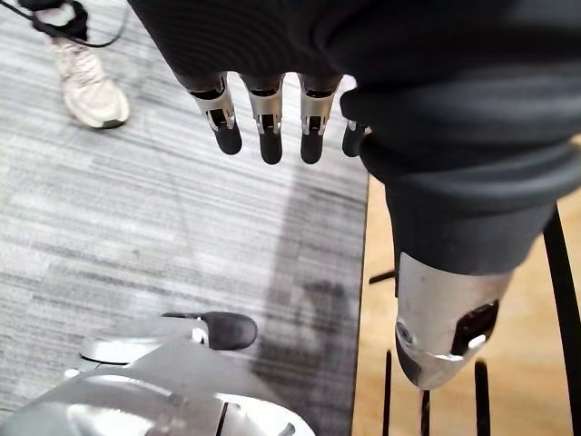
Please compute the straight-line distance between the floor at pixel (136, 227) and point (132, 156). Answer in mm. Roughly is fine. Tell me briefly.
The distance is about 179 millimeters.

please estimate depth for the floor at pixel (136, 227)
Answer in mm. Roughly is fine. Tell me briefly.
It's roughly 603 millimeters from the lens.

what depth is point (234, 173) at
Answer in mm. Roughly is fine. Tell me briefly.
Roughly 705 millimeters from the viewpoint.

Estimate the camera's range to point (167, 224). Answer in mm. Roughly is fine. Tell me briefly.
Roughly 621 millimeters.

camera to point (132, 156) distance pls
Answer in mm. Roughly is fine. Tell me briefly.
Roughly 652 millimeters from the viewpoint.

What is the true 3D distance from point (167, 224) to point (158, 42)? Answer in mm. Roughly is fine. Tell me briefly.
~600 millimeters

